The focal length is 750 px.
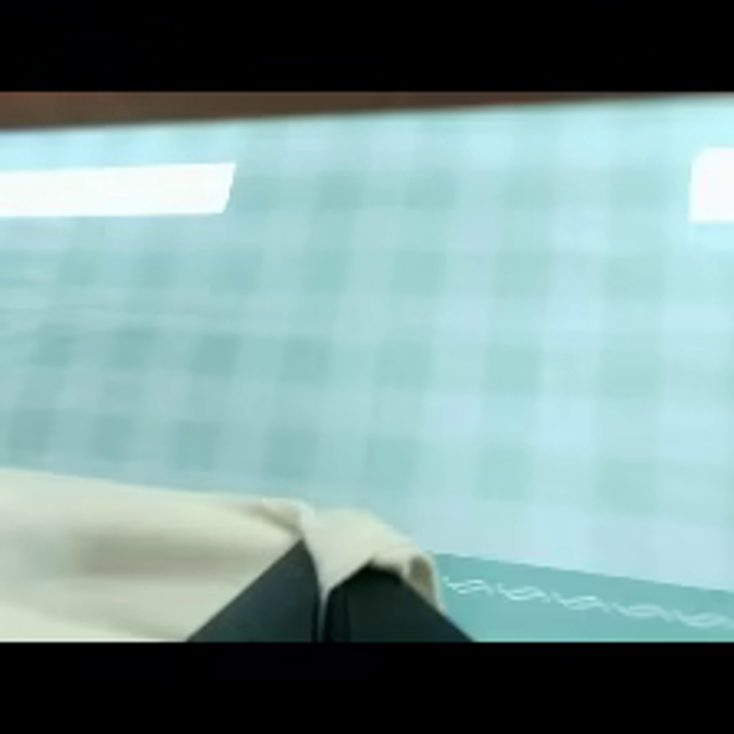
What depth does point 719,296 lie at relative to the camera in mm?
529

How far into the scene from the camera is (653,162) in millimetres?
580

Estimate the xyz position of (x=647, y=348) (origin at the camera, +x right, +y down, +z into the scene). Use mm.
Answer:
(231, -41, 528)

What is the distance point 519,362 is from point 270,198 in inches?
10.71

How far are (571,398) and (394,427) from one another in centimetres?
12.7

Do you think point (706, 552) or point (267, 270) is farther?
point (267, 270)

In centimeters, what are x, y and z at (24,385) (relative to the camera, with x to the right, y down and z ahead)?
(-26.3, -2.0, 67.1)

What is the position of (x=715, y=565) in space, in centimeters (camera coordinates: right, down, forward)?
(24.3, 9.7, 46.2)

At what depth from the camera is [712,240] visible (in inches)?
21.48

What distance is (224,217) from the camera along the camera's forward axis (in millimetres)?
674

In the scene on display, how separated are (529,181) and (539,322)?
13.0cm

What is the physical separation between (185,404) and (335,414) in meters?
0.129

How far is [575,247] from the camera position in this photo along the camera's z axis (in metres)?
0.575

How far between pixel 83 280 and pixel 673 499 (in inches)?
20.52

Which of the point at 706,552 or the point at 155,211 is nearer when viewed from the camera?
the point at 706,552

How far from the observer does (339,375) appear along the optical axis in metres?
0.585

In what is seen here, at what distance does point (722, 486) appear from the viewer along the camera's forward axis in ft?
1.574

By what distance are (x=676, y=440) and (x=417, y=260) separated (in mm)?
237

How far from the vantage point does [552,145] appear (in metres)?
0.610

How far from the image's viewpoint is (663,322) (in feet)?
1.747
